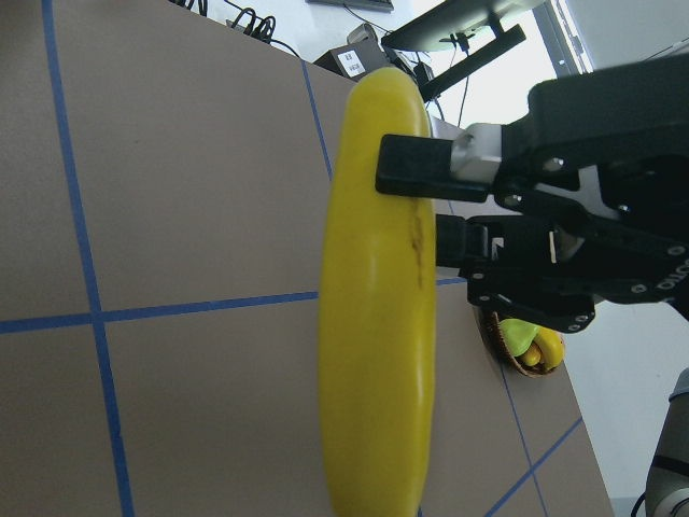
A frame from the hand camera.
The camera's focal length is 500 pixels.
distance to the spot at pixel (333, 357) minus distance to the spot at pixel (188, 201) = -35.6 centimetres.
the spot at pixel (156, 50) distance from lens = 59.5 centimetres.
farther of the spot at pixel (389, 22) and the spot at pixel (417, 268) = The spot at pixel (389, 22).
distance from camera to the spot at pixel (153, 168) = 53.9 centimetres.
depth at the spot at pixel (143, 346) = 46.8 centimetres.
